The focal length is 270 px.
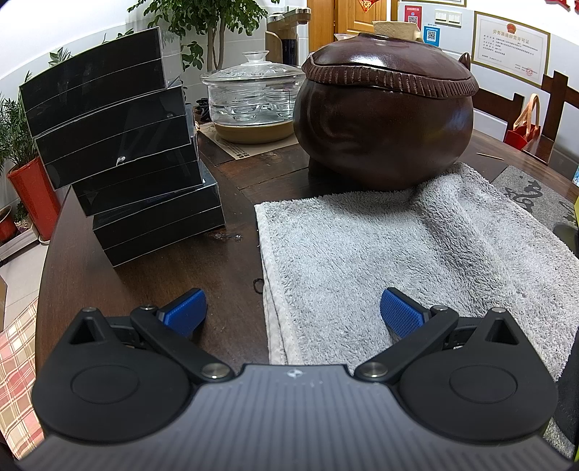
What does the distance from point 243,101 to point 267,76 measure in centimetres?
4.9

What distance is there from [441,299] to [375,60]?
172mm

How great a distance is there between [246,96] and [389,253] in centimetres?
27.8

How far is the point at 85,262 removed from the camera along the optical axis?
187 millimetres

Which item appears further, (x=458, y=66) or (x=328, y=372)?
(x=458, y=66)

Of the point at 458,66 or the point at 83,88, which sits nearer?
the point at 83,88

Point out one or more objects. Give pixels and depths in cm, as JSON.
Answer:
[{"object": "lid", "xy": [386, 57], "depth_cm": 16.0}, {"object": "grey towel", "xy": [416, 246], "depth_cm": 18.6}, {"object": "dark wooden table", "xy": [163, 275], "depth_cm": 17.8}]

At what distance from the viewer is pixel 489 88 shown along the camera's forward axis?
3.166 feet

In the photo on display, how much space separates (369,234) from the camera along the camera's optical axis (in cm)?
20.1

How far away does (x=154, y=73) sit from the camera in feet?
0.38

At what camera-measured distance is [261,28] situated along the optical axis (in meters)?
1.52

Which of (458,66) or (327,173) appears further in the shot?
(327,173)

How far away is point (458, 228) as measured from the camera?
0.17 m

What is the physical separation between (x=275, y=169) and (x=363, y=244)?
0.519 ft

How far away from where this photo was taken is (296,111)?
0.770 ft

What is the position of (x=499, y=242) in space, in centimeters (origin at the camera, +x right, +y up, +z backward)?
(18.2, -0.7, -18.4)

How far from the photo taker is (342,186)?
0.865 ft

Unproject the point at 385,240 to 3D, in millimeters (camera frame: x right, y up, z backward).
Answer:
(72, -4, -194)
